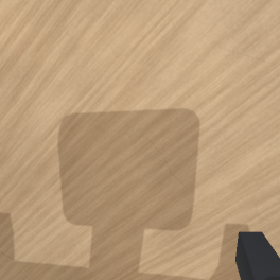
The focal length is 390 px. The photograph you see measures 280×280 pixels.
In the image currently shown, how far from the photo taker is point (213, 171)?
4.00 inches

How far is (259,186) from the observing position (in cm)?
10.0

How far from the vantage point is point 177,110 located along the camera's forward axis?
0.10 metres

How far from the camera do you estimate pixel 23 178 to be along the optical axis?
123 millimetres

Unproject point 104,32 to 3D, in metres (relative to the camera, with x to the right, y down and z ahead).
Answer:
(-0.009, -0.026, 0.092)

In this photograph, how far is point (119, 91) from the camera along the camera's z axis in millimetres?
98

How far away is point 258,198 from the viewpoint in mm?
102

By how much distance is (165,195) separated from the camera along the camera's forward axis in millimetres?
110

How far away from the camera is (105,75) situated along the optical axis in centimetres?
9.7

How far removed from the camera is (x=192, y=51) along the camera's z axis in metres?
0.09

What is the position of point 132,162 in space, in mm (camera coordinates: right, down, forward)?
(-2, 6, 108)
